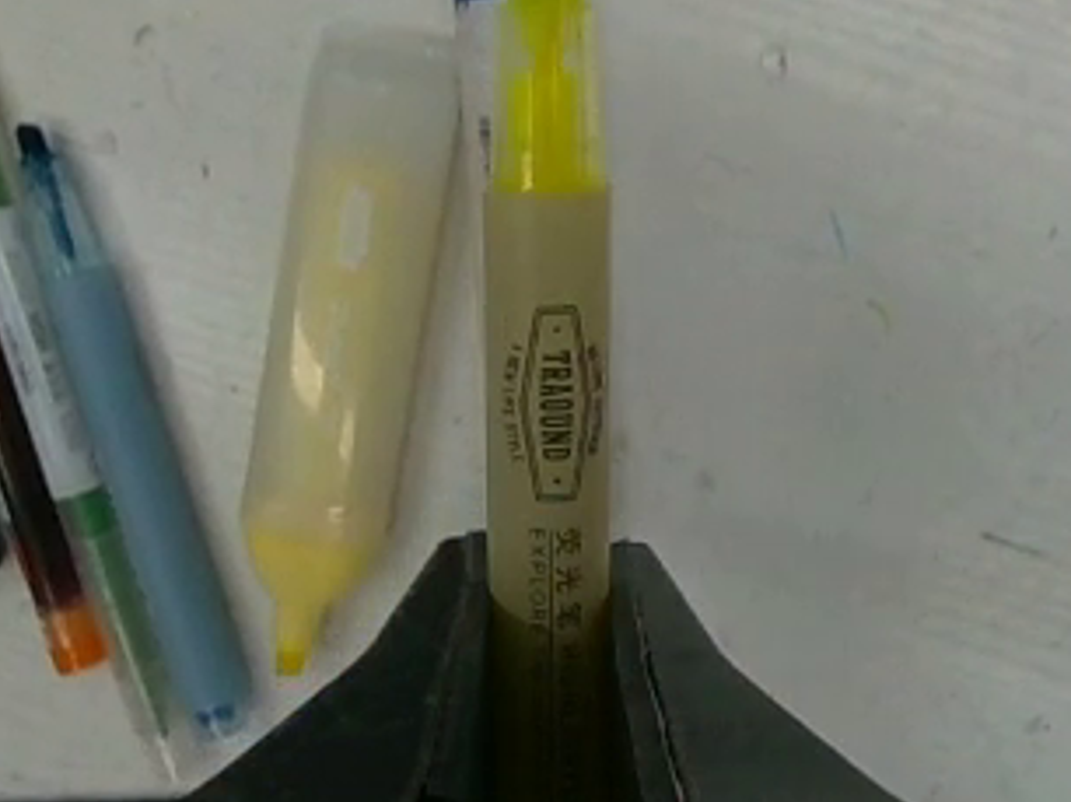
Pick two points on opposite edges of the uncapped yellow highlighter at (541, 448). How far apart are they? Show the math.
True size ≈ 1.0 cm
Edges: (488, 448), (607, 448)
Apparent size = 607 − 488 = 119 px
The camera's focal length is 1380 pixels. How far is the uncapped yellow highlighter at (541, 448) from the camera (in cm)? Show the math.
Distance from the camera = focal length × true size / apparent size = 1380 × 1.0 / 119 = 11.6 cm
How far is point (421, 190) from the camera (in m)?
0.210
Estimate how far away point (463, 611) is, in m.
0.121
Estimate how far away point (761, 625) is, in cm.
22.1
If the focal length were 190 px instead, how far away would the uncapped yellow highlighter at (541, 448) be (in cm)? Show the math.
Distance from the camera = focal length × true size / apparent size = 190 × 1.0 / 119 = 1.6 cm
